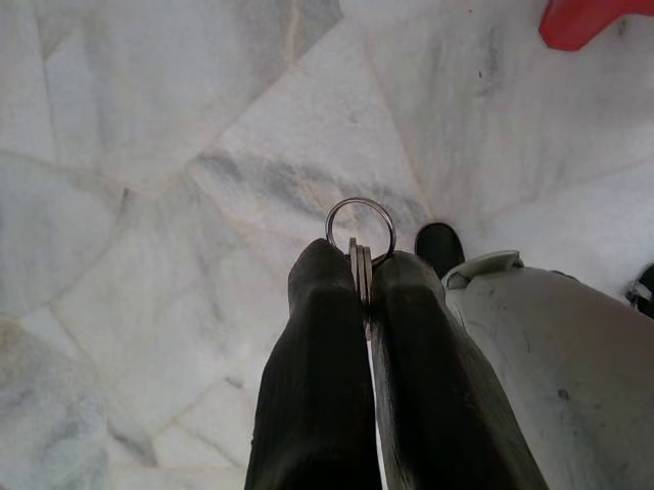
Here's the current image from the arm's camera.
Q: What distance separates the keys at <361, 266> from the camera?
A: 9.0cm
Q: Going by depth from the camera, is the point at <381, 127> the nearer one relative to the point at <6, 297>?
A: yes
Q: Tell me how much more distant the point at <90, 225> is than the point at <392, 88>.
A: 13.9cm
Q: Given the point at <28, 323> and the point at <531, 131>, return the one closer to the camera.
A: the point at <531, 131>
